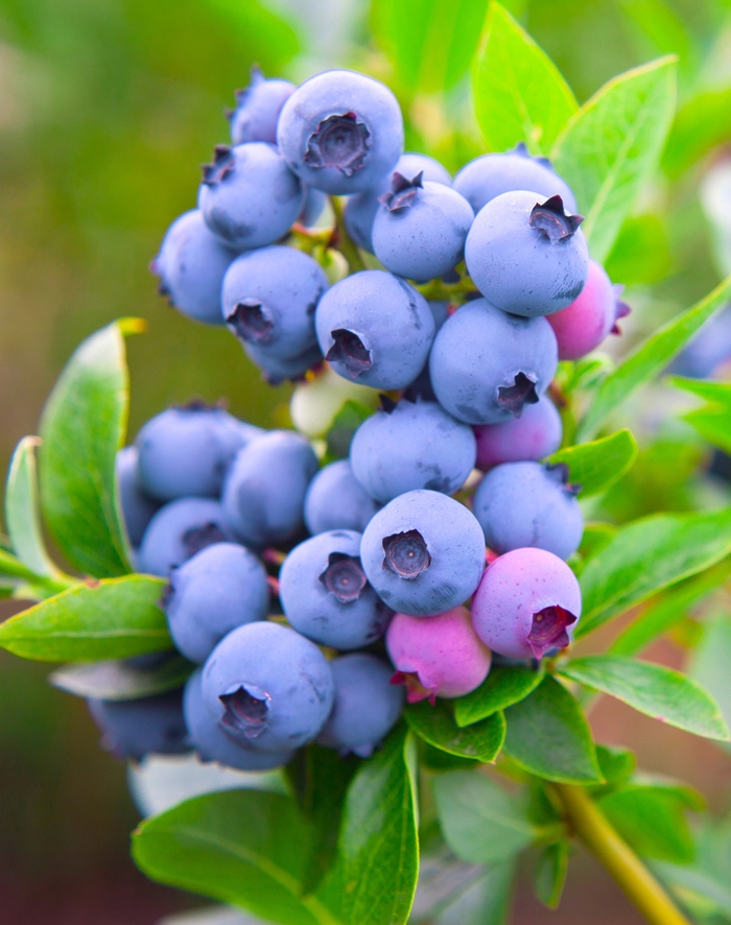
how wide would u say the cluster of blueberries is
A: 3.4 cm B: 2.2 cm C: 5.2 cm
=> C: 5.2 cm
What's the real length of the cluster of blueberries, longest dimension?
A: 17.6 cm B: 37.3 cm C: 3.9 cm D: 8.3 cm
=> D: 8.3 cm
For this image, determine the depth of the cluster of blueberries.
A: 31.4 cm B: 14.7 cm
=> B: 14.7 cm
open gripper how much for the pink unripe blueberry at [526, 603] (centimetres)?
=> 1.3 cm
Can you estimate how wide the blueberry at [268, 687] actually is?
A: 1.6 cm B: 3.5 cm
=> A: 1.6 cm
